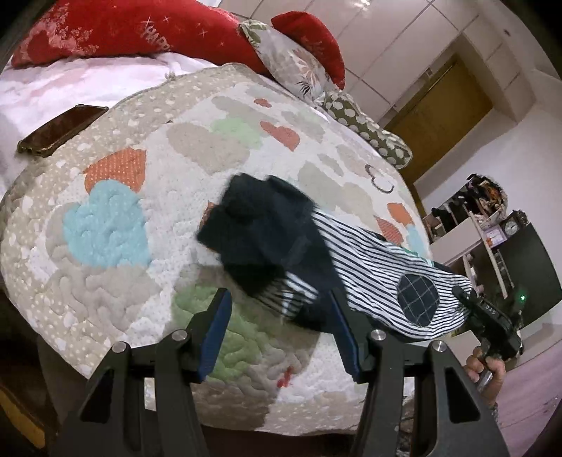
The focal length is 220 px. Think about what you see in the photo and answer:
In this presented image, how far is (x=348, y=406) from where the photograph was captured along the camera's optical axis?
18.8 cm

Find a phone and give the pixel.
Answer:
(60, 129)

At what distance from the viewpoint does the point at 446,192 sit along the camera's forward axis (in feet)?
7.163

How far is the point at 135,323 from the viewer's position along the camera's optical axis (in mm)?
132

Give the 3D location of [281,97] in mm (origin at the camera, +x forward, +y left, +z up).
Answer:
(539, -9, 406)

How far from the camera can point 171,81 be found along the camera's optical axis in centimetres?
30.7

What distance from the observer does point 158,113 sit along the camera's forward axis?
26.0cm

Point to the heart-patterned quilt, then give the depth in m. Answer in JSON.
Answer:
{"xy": [105, 225], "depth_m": 0.143}

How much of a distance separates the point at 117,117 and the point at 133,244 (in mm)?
217

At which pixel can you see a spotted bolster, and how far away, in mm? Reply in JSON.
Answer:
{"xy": [365, 129], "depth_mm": 697}

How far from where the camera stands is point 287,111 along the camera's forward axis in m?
0.477

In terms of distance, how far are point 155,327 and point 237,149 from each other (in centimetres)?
26.3

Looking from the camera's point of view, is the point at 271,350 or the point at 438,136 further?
the point at 438,136

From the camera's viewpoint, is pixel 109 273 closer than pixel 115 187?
Yes

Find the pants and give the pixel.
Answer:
(354, 271)

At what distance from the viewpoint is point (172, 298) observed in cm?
15.5

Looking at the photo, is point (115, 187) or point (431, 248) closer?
point (115, 187)

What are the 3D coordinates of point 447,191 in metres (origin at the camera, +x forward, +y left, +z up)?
(2.180, -2.235, 0.599)

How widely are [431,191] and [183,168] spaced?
3.249 meters

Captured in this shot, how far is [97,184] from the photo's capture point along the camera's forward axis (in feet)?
0.489

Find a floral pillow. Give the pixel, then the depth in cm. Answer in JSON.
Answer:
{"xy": [294, 66], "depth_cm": 56.1}

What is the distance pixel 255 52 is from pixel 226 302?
2.572 feet
